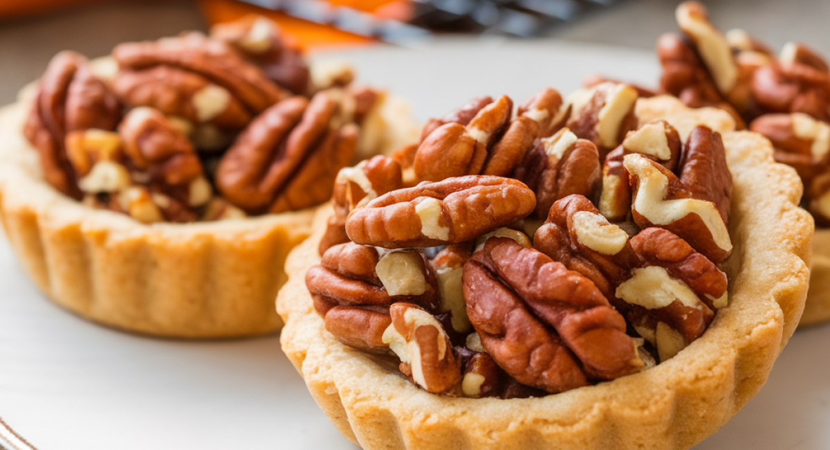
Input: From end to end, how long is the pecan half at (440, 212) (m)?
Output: close to 0.031 m
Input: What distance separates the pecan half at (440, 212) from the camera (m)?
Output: I'd say 0.204 m.
